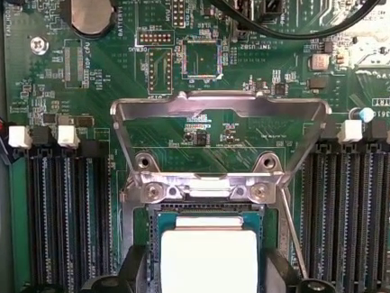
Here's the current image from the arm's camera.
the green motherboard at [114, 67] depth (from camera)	16 cm
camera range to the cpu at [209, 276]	15 cm
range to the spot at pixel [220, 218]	15 cm
